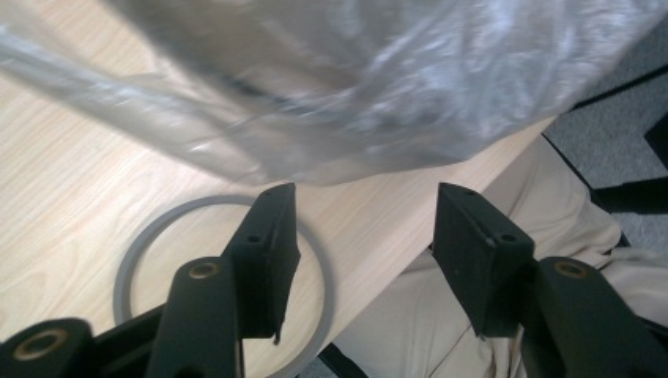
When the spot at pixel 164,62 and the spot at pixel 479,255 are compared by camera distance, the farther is the spot at pixel 164,62.
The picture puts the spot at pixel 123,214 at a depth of 327 millimetres.
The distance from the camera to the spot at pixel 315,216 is 353 millimetres.
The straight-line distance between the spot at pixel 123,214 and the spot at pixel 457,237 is 333 millimetres.
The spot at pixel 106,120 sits 319 millimetres from the camera.
